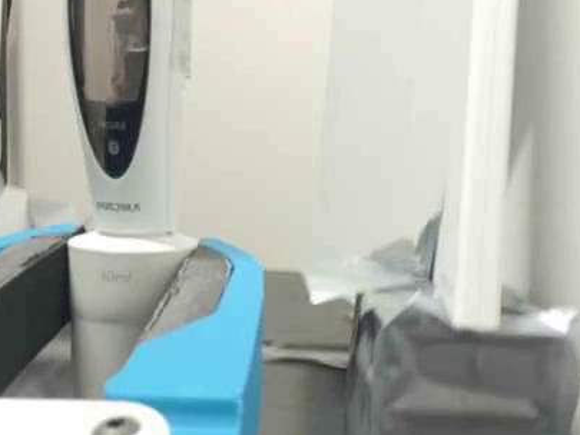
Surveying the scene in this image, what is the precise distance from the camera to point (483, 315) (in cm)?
27.9

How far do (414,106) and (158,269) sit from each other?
13.53 inches

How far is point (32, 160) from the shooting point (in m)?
1.162

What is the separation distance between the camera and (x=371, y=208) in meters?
0.491

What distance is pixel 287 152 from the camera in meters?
1.107

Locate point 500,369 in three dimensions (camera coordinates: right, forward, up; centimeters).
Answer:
(9.7, 28.6, -7.0)

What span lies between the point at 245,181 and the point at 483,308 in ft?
2.868

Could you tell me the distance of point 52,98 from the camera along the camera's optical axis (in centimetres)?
112.6

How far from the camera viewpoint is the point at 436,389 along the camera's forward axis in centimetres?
28.7

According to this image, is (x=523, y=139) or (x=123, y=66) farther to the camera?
(x=523, y=139)

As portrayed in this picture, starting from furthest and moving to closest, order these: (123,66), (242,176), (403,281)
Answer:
(242,176), (403,281), (123,66)

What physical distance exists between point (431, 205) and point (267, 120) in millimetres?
730

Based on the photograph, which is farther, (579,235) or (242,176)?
(242,176)

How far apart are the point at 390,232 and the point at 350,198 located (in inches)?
3.03

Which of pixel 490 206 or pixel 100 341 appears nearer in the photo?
pixel 100 341

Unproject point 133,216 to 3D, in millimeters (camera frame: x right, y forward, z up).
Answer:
(-31, 126, 0)

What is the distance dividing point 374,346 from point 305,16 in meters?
0.890

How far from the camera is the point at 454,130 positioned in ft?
0.996

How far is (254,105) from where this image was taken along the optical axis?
1.110 metres

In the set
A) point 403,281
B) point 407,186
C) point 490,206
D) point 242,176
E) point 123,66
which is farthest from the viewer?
point 242,176

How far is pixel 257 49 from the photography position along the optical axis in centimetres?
110.1

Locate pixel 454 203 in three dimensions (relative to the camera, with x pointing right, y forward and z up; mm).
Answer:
(79, 296, 7)

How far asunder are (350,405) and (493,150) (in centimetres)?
16.9
